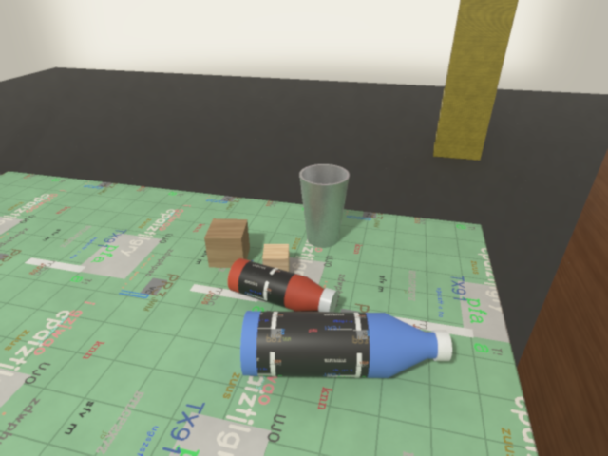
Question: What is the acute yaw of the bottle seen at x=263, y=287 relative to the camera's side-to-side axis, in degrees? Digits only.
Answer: 24

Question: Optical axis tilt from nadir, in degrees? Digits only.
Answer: 58

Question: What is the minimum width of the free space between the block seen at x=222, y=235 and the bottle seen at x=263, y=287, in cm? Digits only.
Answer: 2.2

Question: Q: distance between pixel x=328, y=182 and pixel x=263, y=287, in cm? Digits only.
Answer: 20.8

